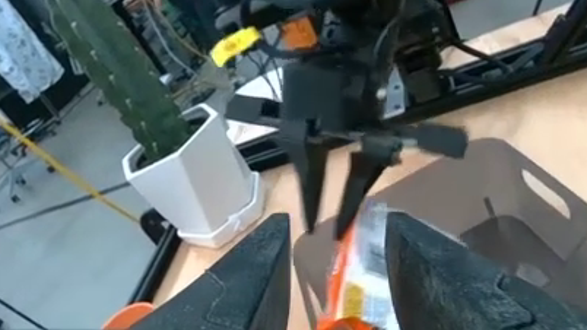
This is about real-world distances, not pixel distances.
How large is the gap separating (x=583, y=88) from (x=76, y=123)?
18.511 feet

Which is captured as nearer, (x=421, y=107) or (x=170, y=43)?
(x=421, y=107)

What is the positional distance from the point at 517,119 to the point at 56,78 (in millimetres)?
5682

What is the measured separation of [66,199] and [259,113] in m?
3.780

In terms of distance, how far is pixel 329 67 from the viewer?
0.290 metres

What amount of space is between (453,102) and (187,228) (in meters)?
0.363

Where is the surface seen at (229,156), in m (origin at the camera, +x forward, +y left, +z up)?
(0.578, 0.077, 0.010)

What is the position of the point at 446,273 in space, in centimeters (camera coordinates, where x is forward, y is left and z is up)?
(7.5, -2.4, -1.7)

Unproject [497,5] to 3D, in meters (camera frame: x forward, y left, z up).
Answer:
(2.583, -1.126, 0.885)

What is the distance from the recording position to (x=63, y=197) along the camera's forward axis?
376.0 centimetres

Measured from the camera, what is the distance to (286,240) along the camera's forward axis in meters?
0.091

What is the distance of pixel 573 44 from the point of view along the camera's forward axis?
20.41 inches

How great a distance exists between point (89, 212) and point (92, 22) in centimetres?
302.9

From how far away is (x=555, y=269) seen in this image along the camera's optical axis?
0.352 m

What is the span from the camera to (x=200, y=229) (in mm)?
586

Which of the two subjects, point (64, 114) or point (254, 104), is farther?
point (64, 114)

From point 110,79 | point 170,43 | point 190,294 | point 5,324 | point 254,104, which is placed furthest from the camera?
point 170,43

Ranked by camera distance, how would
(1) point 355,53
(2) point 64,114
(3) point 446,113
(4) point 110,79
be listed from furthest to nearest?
1. (2) point 64,114
2. (3) point 446,113
3. (4) point 110,79
4. (1) point 355,53

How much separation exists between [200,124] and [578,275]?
432 mm

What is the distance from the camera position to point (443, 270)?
7.7 cm

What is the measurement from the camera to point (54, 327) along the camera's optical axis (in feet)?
7.383

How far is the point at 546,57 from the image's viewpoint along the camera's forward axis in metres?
0.531

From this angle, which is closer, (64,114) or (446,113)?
(446,113)
